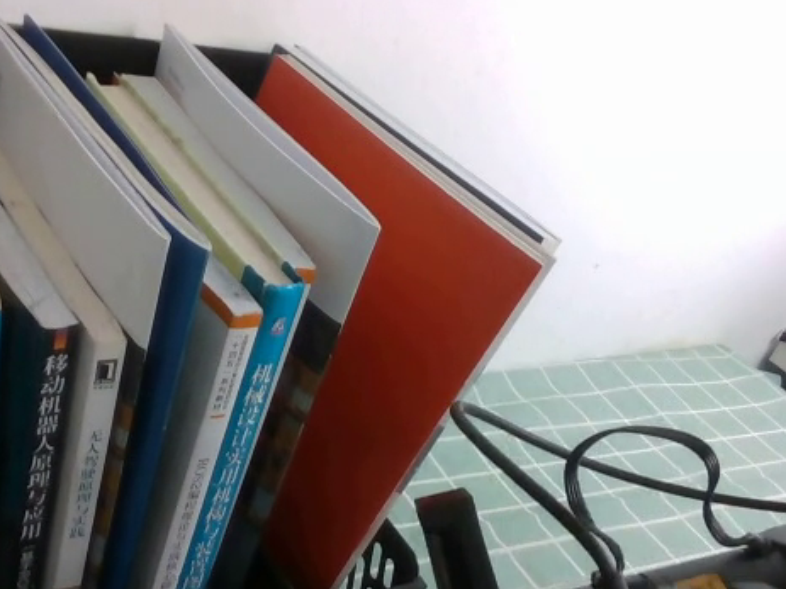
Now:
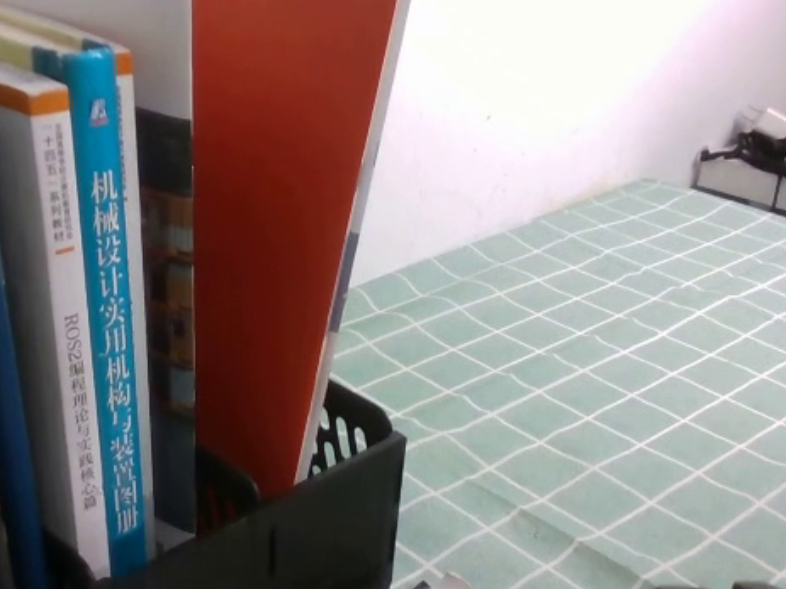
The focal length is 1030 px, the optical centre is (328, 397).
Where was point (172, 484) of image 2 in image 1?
[228, 569]
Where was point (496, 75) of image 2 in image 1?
[615, 234]
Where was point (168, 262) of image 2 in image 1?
[285, 411]
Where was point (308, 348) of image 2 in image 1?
[372, 499]
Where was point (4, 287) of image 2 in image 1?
[163, 430]
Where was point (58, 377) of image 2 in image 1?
[178, 497]
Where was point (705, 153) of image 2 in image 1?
[785, 335]
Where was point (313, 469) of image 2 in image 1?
[341, 572]
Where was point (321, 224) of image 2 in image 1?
[417, 413]
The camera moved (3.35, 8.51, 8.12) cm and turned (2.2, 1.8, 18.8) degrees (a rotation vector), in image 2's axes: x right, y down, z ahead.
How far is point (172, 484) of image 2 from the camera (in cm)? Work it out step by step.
Match in image 1: (228, 569)
Lens distortion: small
Without the rotation = (228, 569) rotated by (-2.2, -1.8, -18.8) degrees = (263, 638)
Shift in y = 638 - 484 = 154 px
Pixels from centre = 638 - 397 = 241 px
Depth = (focal length × move down - pixels from centre × move ahead) / shift = (1030 × 8.51 - 241 × 8.12) / 154 = (8765.3 - 1956.92) / 154 = 6808.38 / 154 = 44.2 cm
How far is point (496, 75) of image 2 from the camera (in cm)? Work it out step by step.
Match in image 1: (615, 234)
Lens distortion: small
Without the rotation = (615, 234) rotated by (-2.2, -1.8, -18.8) degrees = (519, 197)
Shift in y = 197 - 75 = 122 px
Pixels from centre = 197 - 397 = -200 px
Depth = (focal length × move down - pixels from centre × move ahead) / shift = (1030 × 8.51 - (-200) × 8.12) / 122 = (8765.3 - (-1624)) / 122 = 10389.3 / 122 = 85.2 cm
